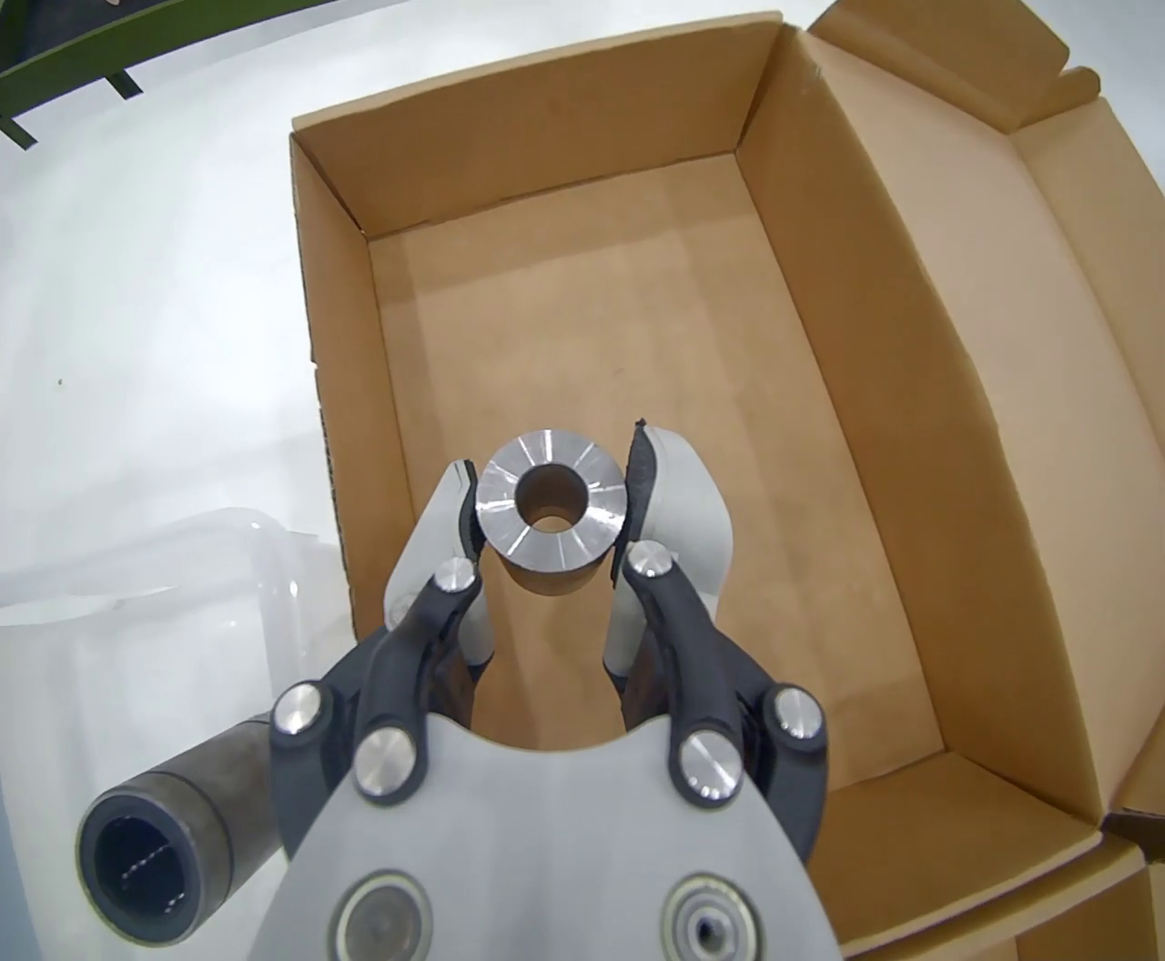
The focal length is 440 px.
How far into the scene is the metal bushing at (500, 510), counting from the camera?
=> The depth is 0.108 meters.
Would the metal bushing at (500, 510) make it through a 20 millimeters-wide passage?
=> no
